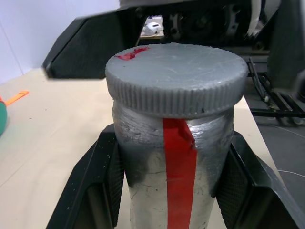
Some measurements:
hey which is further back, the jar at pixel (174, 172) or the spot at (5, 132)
spot at (5, 132)
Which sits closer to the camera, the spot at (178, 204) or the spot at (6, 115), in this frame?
spot at (178, 204)
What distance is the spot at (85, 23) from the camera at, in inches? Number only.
2.9
